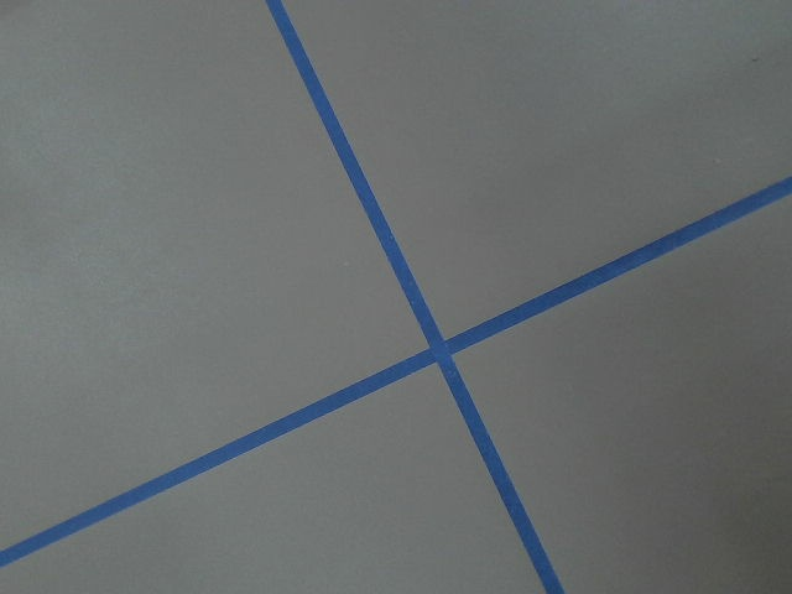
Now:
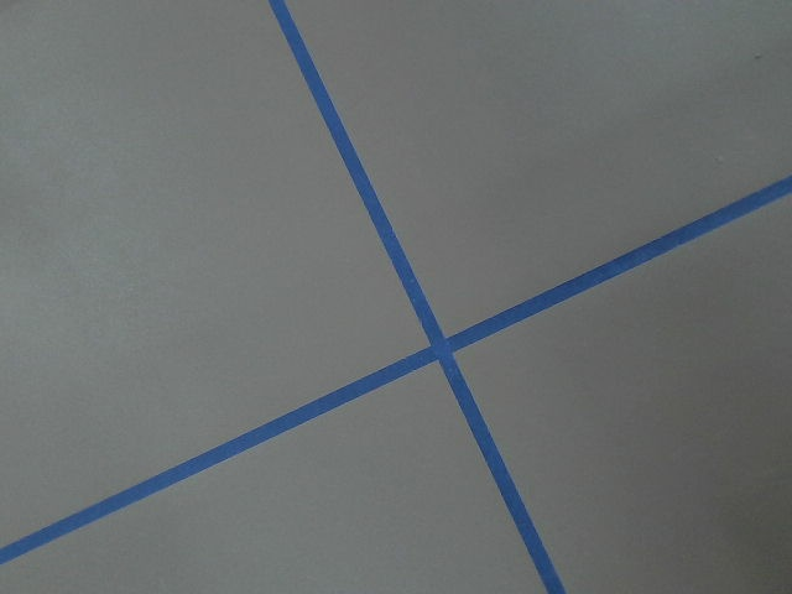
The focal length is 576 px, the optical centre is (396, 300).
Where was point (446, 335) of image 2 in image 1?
[444, 338]
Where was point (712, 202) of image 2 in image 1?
[709, 204]
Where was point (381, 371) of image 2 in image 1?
[381, 374]
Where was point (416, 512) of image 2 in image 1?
[415, 514]
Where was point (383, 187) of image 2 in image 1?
[382, 190]
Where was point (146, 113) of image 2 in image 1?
[146, 117]
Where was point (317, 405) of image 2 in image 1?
[317, 407]
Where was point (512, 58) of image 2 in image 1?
[511, 62]
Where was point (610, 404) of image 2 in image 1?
[609, 405]
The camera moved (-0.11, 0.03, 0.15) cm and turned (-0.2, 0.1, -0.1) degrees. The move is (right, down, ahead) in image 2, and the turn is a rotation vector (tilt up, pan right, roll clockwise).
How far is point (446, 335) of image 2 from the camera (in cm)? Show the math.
In image 1: (444, 338)
Lens distortion: small
Without the rotation = (444, 338) rotated by (0.2, -0.1, 0.1) degrees = (443, 336)
Disparity in x = 443 - 446 = -3 px, too small to triangulate
Depth: about 37.2 cm
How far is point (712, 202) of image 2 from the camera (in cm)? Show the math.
In image 1: (709, 204)
Lens distortion: small
Without the rotation = (709, 204) rotated by (0.2, -0.1, 0.1) degrees = (708, 203)
Disparity in x = 708 - 712 = -4 px, too small to triangulate
Depth: about 35.8 cm
